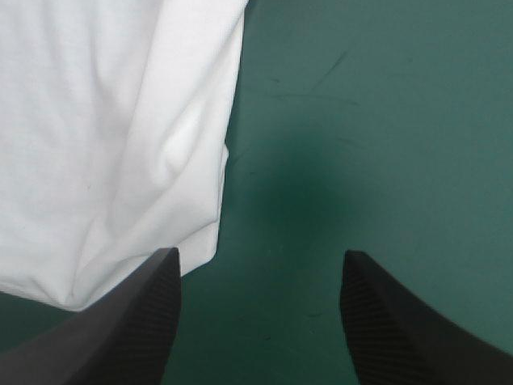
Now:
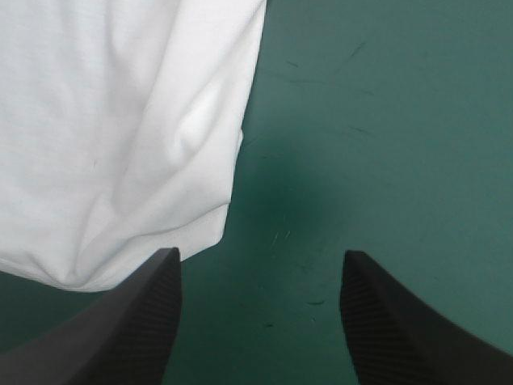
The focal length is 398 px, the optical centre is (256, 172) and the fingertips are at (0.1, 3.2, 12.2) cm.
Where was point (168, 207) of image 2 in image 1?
[158, 228]
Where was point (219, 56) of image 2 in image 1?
[197, 78]
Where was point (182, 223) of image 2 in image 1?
[172, 243]
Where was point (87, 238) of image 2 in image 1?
[84, 260]
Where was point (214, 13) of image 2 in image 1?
[190, 36]
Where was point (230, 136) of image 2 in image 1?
[213, 156]
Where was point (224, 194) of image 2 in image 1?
[211, 212]
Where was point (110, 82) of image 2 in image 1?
[98, 109]
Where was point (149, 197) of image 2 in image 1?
[138, 219]
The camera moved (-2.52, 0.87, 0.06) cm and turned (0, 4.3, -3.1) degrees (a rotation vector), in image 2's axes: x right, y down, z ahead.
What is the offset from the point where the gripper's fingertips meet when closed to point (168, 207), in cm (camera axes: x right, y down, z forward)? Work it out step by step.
Same point in image 1: (158, 228)
Lens distortion: small
With the camera's turn undone = (158, 228) rotated by (0, -4.3, 3.1) degrees = (123, 223)
Shift in x = 123 - 168 = -45 px
Pixels from centre = 123 - 256 = -133 px
Depth = (focal length × move right - pixels from centre × move ahead) / shift = (398 × (-2.52) - (-133) × 0.06) / (-45) = (-1002.96 - (-7.98)) / (-45) = -994.98 / (-45) = 22.1 cm
Right of the camera = (x - centre x) × depth / focal length = (168 - 256) × 22.1 / 398 = -4.9 cm
Down from the camera = (y - centre y) × depth / focal length = (207 - 172) × 22.1 / 398 = 1.9 cm
From the fingertips = (right, down, depth) - fingertips = (-4.9, 1.9, 22.1) - (0.1, 3.2, 12.2) = (-5.0, -1.3, 9.9) cm
Between the fingers? no
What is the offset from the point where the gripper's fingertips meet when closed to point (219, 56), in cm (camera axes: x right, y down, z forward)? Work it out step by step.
Same point in image 1: (197, 78)
Lens distortion: small
With the camera's turn undone = (197, 78) rotated by (0, -4.3, 3.1) degrees = (171, 73)
Shift in x = 171 - 219 = -48 px
Pixels from centre = 171 - 256 = -85 px
Depth = (focal length × move right - pixels from centre × move ahead) / shift = (398 × (-2.52) - (-85) × 0.06) / (-48) = (-1002.96 - (-5.1)) / (-48) = -997.86 / (-48) = 20.8 cm
Right of the camera = (x - centre x) × depth / focal length = (219 - 256) × 20.8 / 398 = -1.9 cm
Down from the camera = (y - centre y) × depth / focal length = (56 - 172) × 20.8 / 398 = -6.1 cm
From the fingertips = (right, down, depth) - fingertips = (-1.9, -6.1, 20.8) - (0.1, 3.2, 12.2) = (-2.0, -9.3, 8.6) cm
Between the fingers? no
